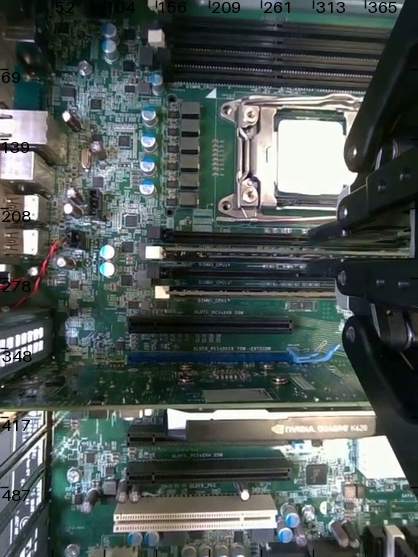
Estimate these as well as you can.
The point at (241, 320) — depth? 192mm or so.
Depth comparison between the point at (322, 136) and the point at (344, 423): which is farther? The point at (322, 136) is further.
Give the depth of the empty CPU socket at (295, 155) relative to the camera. The empty CPU socket at (295, 155) sits about 193mm away.
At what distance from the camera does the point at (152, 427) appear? The camera is 188mm from the point at (152, 427).
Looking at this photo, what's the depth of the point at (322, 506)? It's 195mm away.
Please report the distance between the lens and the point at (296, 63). Maybe 198mm.
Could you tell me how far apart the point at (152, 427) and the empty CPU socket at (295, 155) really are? approx 172mm
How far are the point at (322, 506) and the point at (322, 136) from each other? Straight line: 213mm.
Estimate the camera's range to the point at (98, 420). About 189mm from the camera.
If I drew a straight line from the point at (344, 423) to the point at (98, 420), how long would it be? I get 131mm.
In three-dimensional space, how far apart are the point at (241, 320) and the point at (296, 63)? About 152mm apart.
